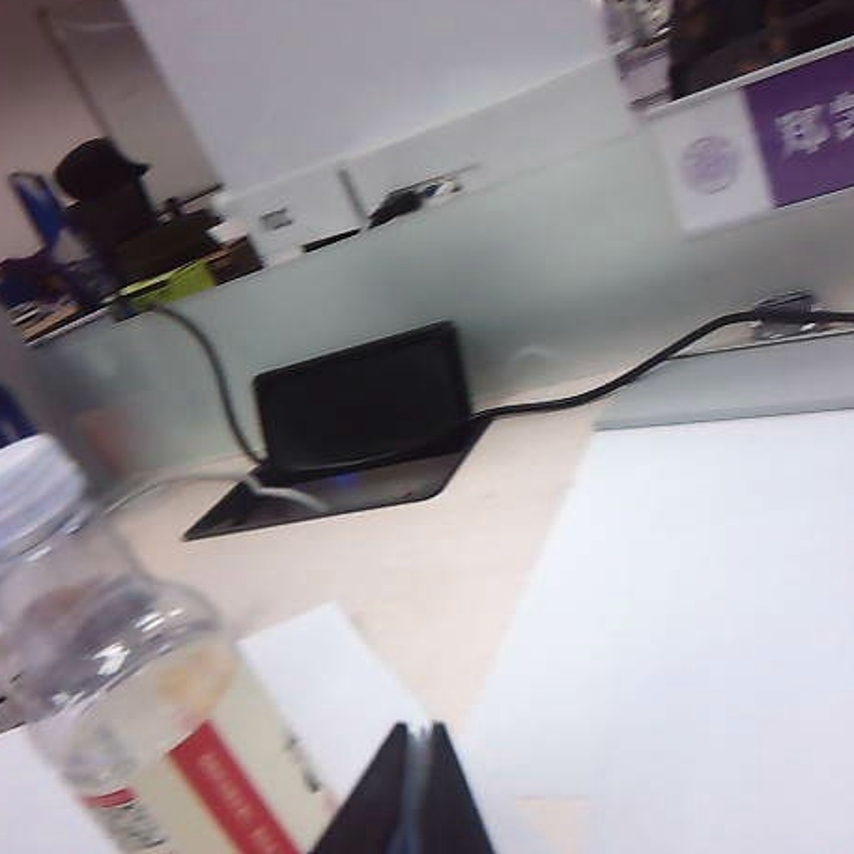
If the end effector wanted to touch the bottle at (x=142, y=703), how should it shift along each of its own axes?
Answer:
3.9 in to the left / 5.0 in down / 4.1 in forward
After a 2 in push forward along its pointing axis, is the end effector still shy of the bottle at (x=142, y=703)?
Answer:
yep
